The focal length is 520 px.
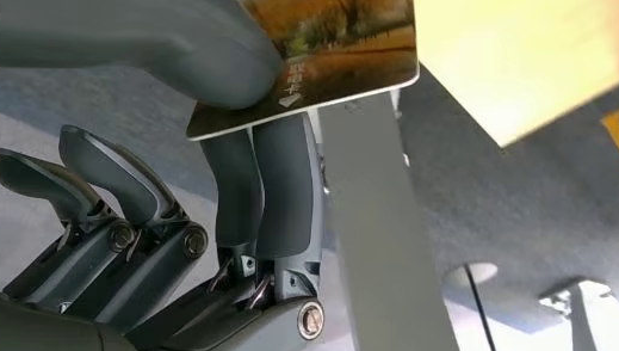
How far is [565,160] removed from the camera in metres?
2.025

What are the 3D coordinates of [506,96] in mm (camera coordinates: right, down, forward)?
(189, -75, 497)

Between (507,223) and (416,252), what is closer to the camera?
(416,252)

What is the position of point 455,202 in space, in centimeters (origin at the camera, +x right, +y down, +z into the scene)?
(61.4, 11.5, 215.8)

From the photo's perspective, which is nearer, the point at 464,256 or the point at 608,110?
the point at 608,110

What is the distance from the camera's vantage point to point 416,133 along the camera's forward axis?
5.842 feet

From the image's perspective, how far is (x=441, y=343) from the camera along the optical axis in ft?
3.406

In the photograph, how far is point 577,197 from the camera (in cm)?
227.3

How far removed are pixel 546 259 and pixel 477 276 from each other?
381mm

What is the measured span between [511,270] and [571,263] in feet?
1.197

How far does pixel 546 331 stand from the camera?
381.3 centimetres

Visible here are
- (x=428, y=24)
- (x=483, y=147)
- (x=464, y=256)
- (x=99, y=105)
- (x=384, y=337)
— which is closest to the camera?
(x=428, y=24)

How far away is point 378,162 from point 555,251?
181.5 centimetres

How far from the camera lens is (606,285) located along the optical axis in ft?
10.526

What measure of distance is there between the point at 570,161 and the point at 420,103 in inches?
31.64

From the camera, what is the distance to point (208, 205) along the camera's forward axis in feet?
6.206

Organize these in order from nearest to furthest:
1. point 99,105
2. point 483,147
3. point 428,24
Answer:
point 428,24 < point 99,105 < point 483,147

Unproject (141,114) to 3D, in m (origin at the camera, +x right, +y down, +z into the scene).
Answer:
(-0.484, -0.175, 1.502)

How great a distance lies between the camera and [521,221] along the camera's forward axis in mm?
2376

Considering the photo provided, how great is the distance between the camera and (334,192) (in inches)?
50.72

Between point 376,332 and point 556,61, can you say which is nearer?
point 556,61

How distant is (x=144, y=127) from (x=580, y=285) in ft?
9.037

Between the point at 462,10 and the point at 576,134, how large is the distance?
1.729m
